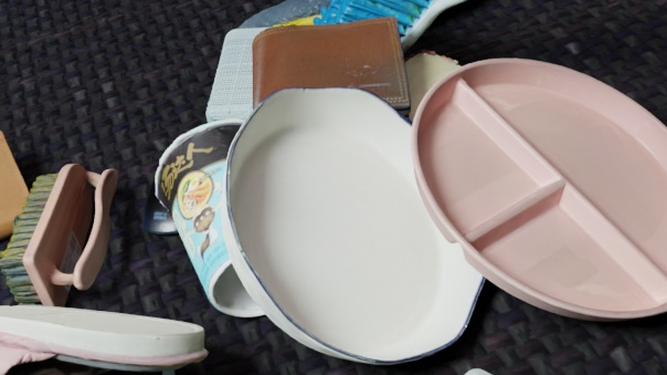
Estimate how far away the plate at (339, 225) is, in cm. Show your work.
Edges: (358, 89), (360, 363)
Real size: about 18.8 cm
Size in the image = sqrt((360 - 358)^2 + (363 - 89)^2) = 274 px
Focal length: about 1010 px
Depth = focal length * real size / size in the image = 1010 * 18.8 / 274 = 69.3 cm
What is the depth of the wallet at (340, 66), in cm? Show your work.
Edges: (252, 65), (404, 65)
Real size: about 12.1 cm
Size in the image = 404 - 252 = 152 px
Depth = focal length * real size / size in the image = 1010 * 12.1 / 152 = 80.4 cm
